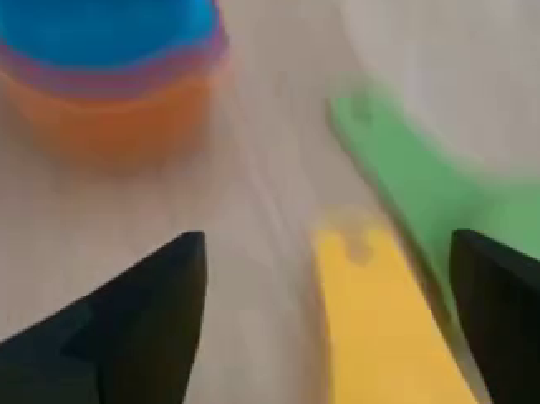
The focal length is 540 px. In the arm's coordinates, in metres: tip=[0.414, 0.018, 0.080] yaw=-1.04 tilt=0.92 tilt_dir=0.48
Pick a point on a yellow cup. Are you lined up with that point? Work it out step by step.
Yellow cup: at (380, 341)
Spot straight below the gripper: (288, 348)
Error right in the image ≈ 0.024 m
Error up in the image ≈ -0.004 m
Image right, in the arm's axes = (cos(yaw), sin(yaw)) = (cos(-1.04), sin(-1.04)) = (0.506, -0.862)
Image up, in the arm's axes = (-sin(yaw), cos(yaw)) = (0.862, 0.506)
Move = error right × image right + error up × image up = 0.024 × (0.506, -0.862) + (-0.004) × (0.862, 0.506) = (0.009, -0.023) m
Goal = tip + move = (0.414, 0.018) + (0.009, -0.023) = (0.423, -0.005) m
Length of the move = √(0.009² + (-0.023)²) = 0.025 m
Lined up (within 0.02 m)? 0.025 ≥ 0.02, so no
